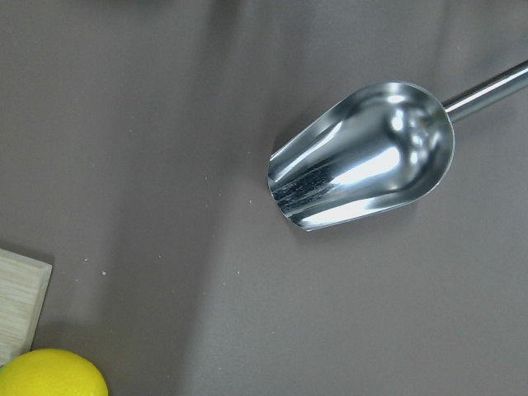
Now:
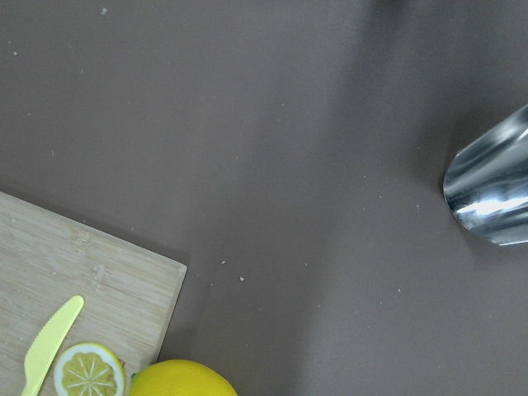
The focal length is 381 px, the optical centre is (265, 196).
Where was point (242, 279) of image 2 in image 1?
[104, 273]
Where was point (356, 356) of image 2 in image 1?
[206, 331]
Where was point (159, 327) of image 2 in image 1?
[26, 322]
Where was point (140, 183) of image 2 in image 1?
[3, 191]
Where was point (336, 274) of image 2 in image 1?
[186, 263]
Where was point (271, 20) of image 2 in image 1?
[118, 40]
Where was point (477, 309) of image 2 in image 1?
[300, 283]
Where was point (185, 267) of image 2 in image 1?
[49, 266]
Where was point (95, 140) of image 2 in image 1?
out of view
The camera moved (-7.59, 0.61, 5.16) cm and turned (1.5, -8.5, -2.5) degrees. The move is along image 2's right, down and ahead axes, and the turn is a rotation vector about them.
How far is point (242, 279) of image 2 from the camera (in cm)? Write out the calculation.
In image 1: (104, 273)
Lens distortion: small
With the camera's turn undone = (104, 273) rotated by (-1.5, 8.5, 2.5) degrees = (163, 274)
Disparity in x = 163 - 242 = -79 px
Pixels from centre = 163 - 265 = -102 px
Depth = (focal length * move right - pixels from centre * move ahead) / disparity = (381 * (-7.59) - (-102) * 5.16) / (-79) = (-2891.79 - (-526.32)) / (-79) = -2365.47 / (-79) = 29.9 cm
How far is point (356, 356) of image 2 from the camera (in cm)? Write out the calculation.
In image 1: (206, 331)
Lens distortion: small
With the camera's turn undone = (206, 331) rotated by (-1.5, 8.5, 2.5) degrees = (257, 339)
Disparity in x = 257 - 356 = -99 px
Pixels from centre = 257 - 265 = -8 px
Depth = (focal length * move right - pixels from centre * move ahead) / disparity = (381 * (-7.59) - (-8) * 5.16) / (-99) = (-2891.79 - (-41.28)) / (-99) = -2850.51 / (-99) = 28.8 cm
